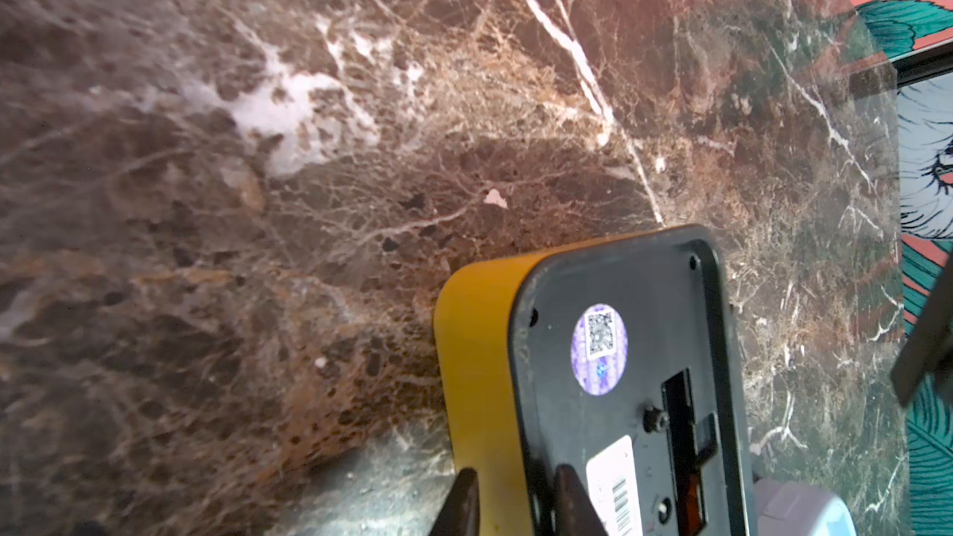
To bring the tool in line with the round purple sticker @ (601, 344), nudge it right.
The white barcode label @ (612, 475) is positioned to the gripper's right.
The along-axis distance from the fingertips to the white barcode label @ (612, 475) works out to one centimetre.
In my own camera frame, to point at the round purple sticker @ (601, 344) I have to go up.
